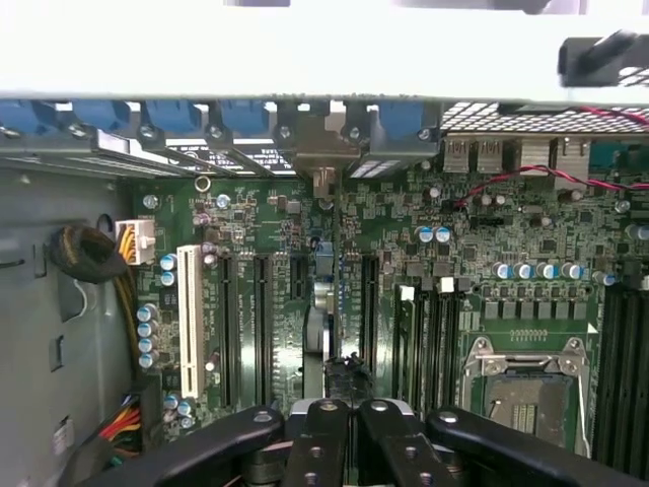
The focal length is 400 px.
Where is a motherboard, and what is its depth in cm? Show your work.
Location: (460, 299)
Opposite edges: (138, 287), (603, 305)
Size in the image = sqrt((603 - 138)**2 + (305 - 287)**2) = 465 px
True size ~ 27.3 cm
Depth = focal length * true size / size in the image = 400 * 27.3 / 465 = 23.5 cm
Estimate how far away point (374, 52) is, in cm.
7.5
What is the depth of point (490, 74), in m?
0.076
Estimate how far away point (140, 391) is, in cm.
21.7
